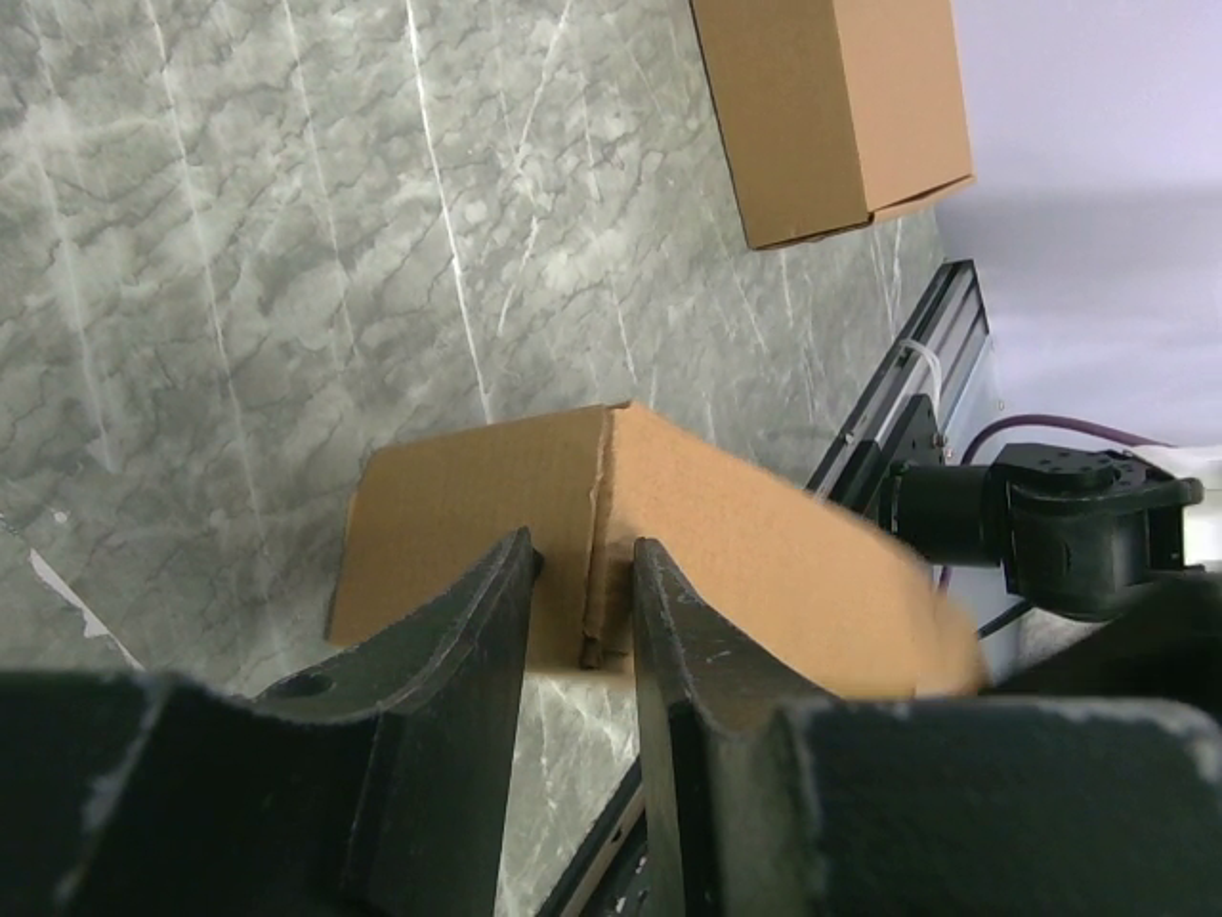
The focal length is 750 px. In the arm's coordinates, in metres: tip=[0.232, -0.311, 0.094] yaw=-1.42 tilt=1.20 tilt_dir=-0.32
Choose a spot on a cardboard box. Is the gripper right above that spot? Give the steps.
Cardboard box: pixel (837, 94)
Where the gripper would land: (578, 552)
Gap right in the picture ≈ 0.178 m
Gap up in the picture ≈ 0.190 m
Picture right, in the arm's axes = (cos(yaw), sin(yaw)) = (cos(-1.42), sin(-1.42)) = (0.150, -0.989)
Picture up, in the arm's axes = (-sin(yaw), cos(yaw)) = (0.989, 0.150)
Move = gap right × picture right + gap up × picture up = 0.178 × (0.150, -0.989) + 0.190 × (0.989, 0.150) = (0.215, -0.148) m
Target = tip + move = (0.232, -0.311) + (0.215, -0.148) = (0.447, -0.459) m
Distance to move = √(0.215² + (-0.148)²) = 0.261 m
Lined up (within 0.02 m)? 0.261 ≥ 0.02, so no
